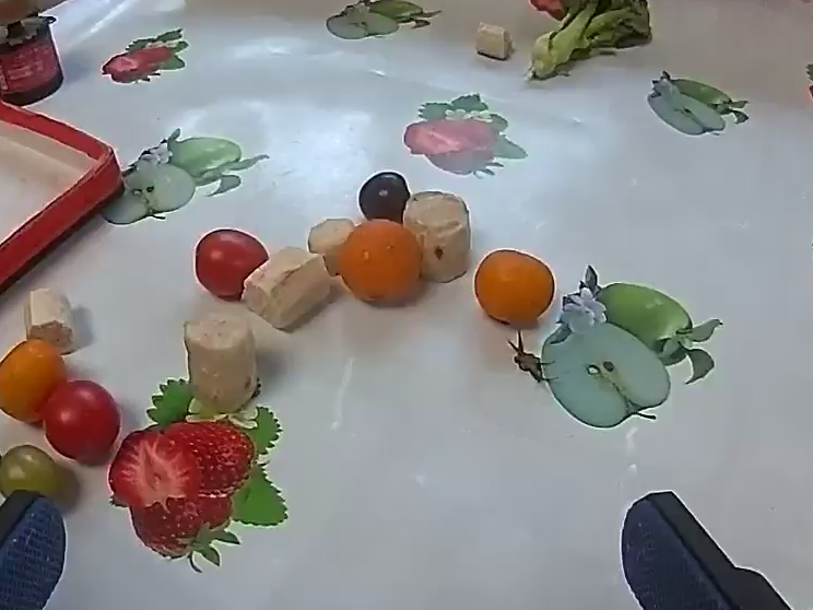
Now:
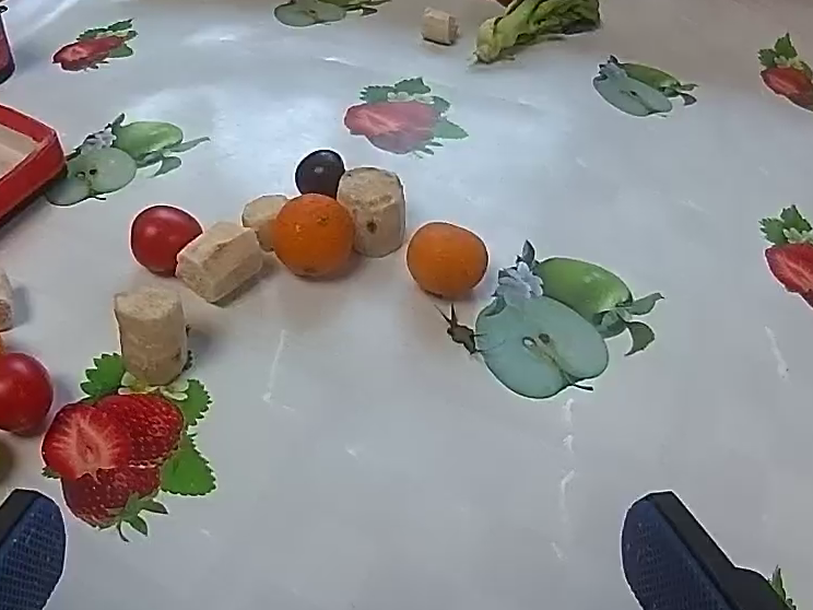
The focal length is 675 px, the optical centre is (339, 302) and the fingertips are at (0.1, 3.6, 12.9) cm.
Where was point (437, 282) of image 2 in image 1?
[504, 310]
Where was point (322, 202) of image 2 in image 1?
[390, 228]
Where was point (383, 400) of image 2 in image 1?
[449, 428]
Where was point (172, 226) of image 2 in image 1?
[237, 251]
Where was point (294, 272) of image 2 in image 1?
[361, 298]
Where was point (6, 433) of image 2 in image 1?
[72, 461]
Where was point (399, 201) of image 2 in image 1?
[465, 227]
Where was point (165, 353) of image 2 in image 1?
[235, 381]
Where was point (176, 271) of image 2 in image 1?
[242, 296]
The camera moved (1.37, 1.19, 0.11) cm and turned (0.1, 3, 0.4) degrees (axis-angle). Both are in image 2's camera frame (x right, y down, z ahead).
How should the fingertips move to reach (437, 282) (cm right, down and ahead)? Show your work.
Same point in image 1: (504, 310)
Lens distortion: too large to triangulate
Depth by eye ≈ 29.1 cm
Right of the camera = (x - centre x) * depth / focal length = (437 - 339) * 29.1 / 675 = 4.2 cm
Down from the camera = (y - centre y) * depth / focal length = (282 - 302) * 29.1 / 675 = -0.9 cm
From the fingertips = (right, down, depth) - fingertips = (4.2, -0.9, 29.1) - (0.1, 3.6, 12.9) = (4.1, -4.5, 16.2) cm
Is that point where the fingertips would close? no
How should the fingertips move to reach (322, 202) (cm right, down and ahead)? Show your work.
Same point in image 1: (390, 228)
Lens distortion: small
Without the rotation = (390, 228) rotated by (-0.1, -3, -0.4) degrees = (354, 229)
Disparity in x = 354 - 322 = 32 px
Pixels from centre = 354 - 339 = 15 px
Depth = (focal length * move right - pixels from centre * move ahead) / disparity = (675 * 1.37 - 15 * 0.11) / 32 = (924.75 - 1.65) / 32 = 923.1 / 32 = 28.8 cm
Right of the camera = (x - centre x) * depth / focal length = (322 - 339) * 28.8 / 675 = -0.7 cm
Down from the camera = (y - centre y) * depth / focal length = (202 - 302) * 28.8 / 675 = -4.3 cm
From the fingertips = (right, down, depth) - fingertips = (-0.7, -4.3, 28.8) - (0.1, 3.6, 12.9) = (-0.8, -7.9, 15.9) cm
Is that point where the fingertips would close? no
